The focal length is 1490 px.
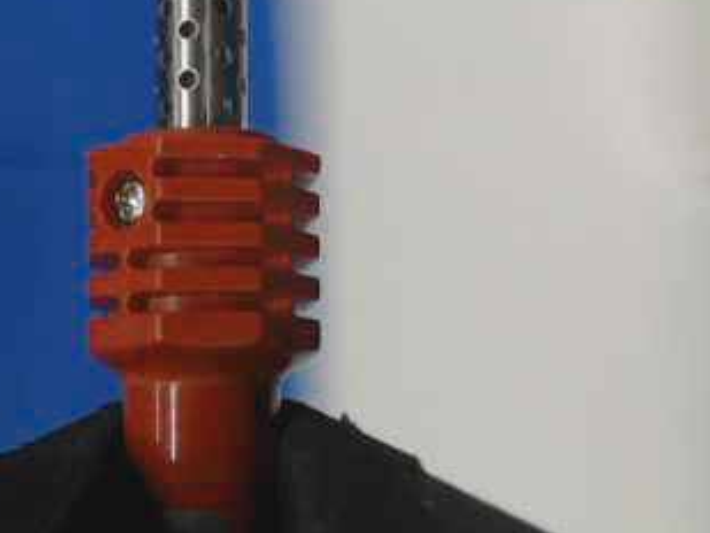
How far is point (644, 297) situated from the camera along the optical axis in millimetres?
317

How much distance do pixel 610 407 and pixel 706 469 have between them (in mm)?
23

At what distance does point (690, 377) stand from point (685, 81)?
0.06 meters

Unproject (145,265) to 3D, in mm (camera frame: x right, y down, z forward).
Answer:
(-21, 0, 149)

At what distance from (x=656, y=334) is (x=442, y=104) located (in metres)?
0.07

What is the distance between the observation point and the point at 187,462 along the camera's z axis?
0.476 ft

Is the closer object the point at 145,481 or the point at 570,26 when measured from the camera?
the point at 145,481

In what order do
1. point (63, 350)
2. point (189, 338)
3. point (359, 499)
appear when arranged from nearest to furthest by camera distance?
point (359, 499)
point (189, 338)
point (63, 350)

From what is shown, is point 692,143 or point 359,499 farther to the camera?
point 692,143

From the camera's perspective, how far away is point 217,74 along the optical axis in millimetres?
155

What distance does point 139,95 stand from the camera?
1.079ft

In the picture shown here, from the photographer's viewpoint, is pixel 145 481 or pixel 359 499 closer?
pixel 359 499

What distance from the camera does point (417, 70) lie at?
0.33 m

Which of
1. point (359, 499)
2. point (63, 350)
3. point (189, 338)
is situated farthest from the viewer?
point (63, 350)

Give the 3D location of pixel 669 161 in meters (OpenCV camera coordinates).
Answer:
(0.066, -0.022, 0.325)

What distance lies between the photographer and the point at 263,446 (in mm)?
148

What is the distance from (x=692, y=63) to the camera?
0.33 metres

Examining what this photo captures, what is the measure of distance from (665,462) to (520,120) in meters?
0.08

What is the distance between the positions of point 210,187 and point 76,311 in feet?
0.57

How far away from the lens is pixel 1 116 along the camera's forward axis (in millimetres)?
325

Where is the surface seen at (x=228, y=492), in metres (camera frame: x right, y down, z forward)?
(-0.012, 0.022, 0.145)

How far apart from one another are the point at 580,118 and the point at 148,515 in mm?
204

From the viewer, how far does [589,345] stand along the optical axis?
313 mm
